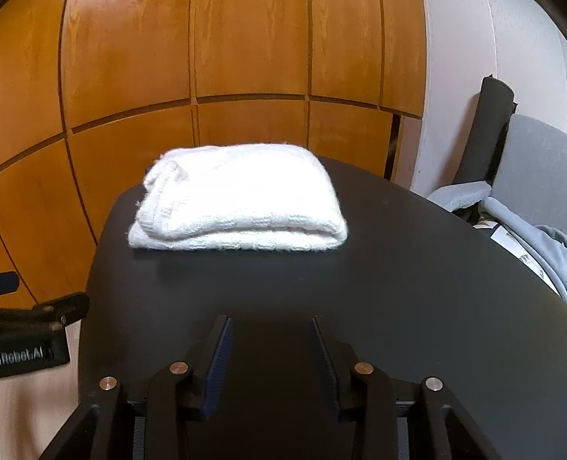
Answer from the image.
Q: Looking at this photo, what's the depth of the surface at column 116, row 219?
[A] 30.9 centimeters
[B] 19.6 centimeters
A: [A]
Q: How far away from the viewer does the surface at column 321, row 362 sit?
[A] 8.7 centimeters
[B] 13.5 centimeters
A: [A]
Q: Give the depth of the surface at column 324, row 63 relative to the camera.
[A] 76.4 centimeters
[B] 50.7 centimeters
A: [A]
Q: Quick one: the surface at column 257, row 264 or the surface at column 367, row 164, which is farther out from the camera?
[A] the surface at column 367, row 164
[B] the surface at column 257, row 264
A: [A]
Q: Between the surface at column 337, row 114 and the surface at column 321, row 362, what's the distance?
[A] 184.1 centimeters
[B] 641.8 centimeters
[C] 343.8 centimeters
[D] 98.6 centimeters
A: [D]
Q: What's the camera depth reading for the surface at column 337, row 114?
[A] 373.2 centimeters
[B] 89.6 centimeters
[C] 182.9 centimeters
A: [B]
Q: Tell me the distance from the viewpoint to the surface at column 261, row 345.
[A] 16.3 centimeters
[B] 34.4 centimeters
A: [A]
